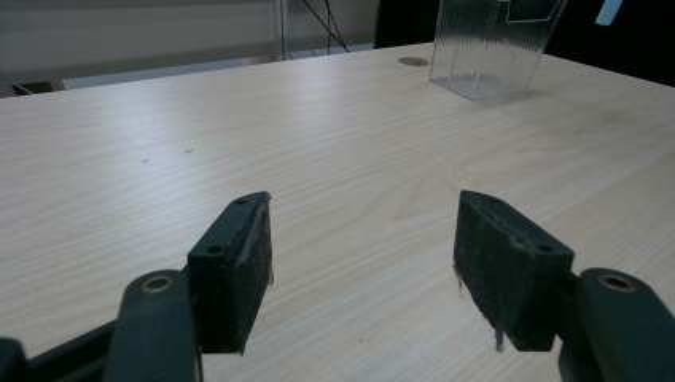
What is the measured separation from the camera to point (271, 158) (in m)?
0.27

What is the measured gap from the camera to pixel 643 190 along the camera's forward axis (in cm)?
26.6

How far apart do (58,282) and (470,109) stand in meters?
0.38

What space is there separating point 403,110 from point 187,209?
0.799 feet

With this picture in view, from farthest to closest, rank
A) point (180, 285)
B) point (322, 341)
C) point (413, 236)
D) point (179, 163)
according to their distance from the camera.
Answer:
point (179, 163) → point (413, 236) → point (322, 341) → point (180, 285)

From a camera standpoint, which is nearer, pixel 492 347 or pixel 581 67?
pixel 492 347

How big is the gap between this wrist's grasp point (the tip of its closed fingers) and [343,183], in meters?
0.14

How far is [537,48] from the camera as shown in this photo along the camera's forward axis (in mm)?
388

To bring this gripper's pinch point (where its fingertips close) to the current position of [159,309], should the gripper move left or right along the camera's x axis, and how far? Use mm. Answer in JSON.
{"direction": "left", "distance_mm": 41}

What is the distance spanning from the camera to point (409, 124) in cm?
33.8

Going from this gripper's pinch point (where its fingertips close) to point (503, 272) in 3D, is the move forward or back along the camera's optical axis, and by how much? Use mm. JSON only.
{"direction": "back", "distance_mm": 36}

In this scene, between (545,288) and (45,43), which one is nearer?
(545,288)

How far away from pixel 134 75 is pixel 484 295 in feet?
5.40

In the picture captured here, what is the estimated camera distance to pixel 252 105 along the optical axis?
356mm

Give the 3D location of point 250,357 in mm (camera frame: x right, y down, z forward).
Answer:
(-36, 70, 143)

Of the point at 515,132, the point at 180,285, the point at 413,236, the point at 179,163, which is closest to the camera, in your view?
the point at 180,285

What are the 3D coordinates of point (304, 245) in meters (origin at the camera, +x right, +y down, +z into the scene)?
(-0.018, 0.032, 0.197)

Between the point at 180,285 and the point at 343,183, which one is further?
the point at 343,183

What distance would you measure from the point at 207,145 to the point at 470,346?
23.4 centimetres

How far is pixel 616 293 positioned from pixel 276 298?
0.449ft

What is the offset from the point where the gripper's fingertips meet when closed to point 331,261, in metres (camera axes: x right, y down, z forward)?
(-0.013, 0.033, 0.077)

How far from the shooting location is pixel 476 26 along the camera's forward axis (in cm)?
36.0

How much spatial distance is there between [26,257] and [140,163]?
9.6cm

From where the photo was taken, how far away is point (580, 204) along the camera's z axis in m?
0.24

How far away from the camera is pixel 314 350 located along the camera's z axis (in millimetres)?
147

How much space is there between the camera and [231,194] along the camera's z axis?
0.23m

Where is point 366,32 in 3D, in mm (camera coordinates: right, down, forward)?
(159, -807, 1761)
